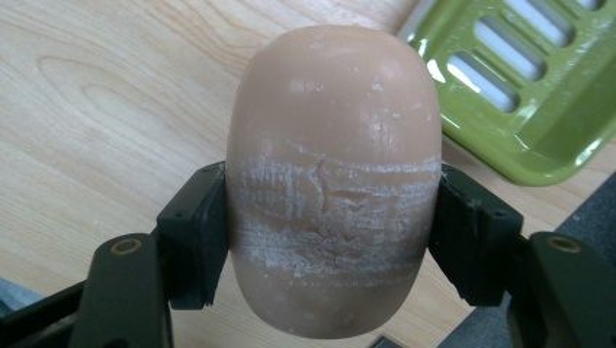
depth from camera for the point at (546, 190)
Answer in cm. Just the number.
17.7

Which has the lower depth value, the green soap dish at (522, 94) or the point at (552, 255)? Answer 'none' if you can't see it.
point at (552, 255)

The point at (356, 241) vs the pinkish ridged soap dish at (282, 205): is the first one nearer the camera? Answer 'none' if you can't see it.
none

